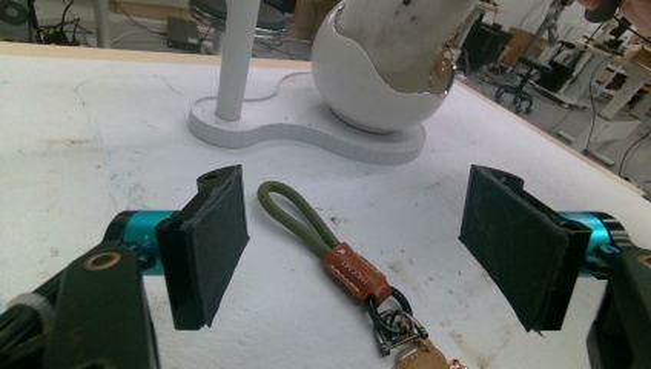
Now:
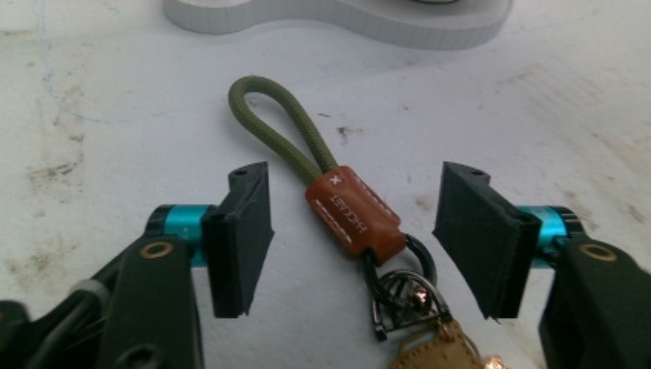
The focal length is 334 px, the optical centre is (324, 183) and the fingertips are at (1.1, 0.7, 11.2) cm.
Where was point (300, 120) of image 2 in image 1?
[309, 212]
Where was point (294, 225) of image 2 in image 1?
[315, 283]
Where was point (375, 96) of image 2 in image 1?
[349, 195]
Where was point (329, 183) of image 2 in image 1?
[337, 254]
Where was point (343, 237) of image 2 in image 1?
[352, 288]
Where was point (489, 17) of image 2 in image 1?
[413, 145]
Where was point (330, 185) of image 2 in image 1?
[339, 254]
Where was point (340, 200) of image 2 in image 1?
[347, 264]
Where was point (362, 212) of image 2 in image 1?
[362, 271]
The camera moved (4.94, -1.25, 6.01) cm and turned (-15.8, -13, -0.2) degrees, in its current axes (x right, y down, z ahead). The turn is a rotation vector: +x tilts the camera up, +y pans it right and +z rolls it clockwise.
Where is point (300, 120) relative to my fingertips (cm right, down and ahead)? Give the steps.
In image 1: (309, 212)
Lens distortion: small
With the camera's turn undone = (309, 212) rotated by (15.8, 13, 0.2) degrees = (386, 118)
Disparity in x = 386 - 300 = 86 px
Pixels from centre = 386 - 324 = 62 px
Depth = (focal length * move right - pixels from centre * move ahead) / disparity = (334 * 4.94 - 62 * 6.01) / 86 = (1649.96 - 372.62) / 86 = 1277.34 / 86 = 14.9 cm
Right of the camera = (x - centre x) * depth / focal length = (300 - 324) * 14.9 / 334 = -1.1 cm
Down from the camera = (y - centre y) * depth / focal length = (120 - 183) * 14.9 / 334 = -2.8 cm
From the fingertips = (right, down, depth) - fingertips = (-1.1, -2.8, 14.9) - (1.1, 0.7, 11.2) = (-2.2, -3.5, 3.7) cm
Would closing now pinch that exact spot? no
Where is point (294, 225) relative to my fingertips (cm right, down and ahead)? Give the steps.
In image 1: (315, 283)
Lens distortion: small
With the camera's turn undone = (315, 283) rotated by (15.8, 13, 0.2) degrees = (391, 189)
Disparity in x = 391 - 294 = 97 px
Pixels from centre = 391 - 324 = 67 px
Depth = (focal length * move right - pixels from centre * move ahead) / disparity = (334 * 4.94 - 67 * 6.01) / 97 = (1649.96 - 402.67) / 97 = 1247.29 / 97 = 12.9 cm
Right of the camera = (x - centre x) * depth / focal length = (294 - 324) * 12.9 / 334 = -1.2 cm
Down from the camera = (y - centre y) * depth / focal length = (225 - 183) * 12.9 / 334 = 1.6 cm
From the fingertips = (right, down, depth) - fingertips = (-1.2, 1.6, 12.9) - (1.1, 0.7, 11.2) = (-2.3, 0.9, 1.7) cm
Would closing now pinch that exact spot? maybe
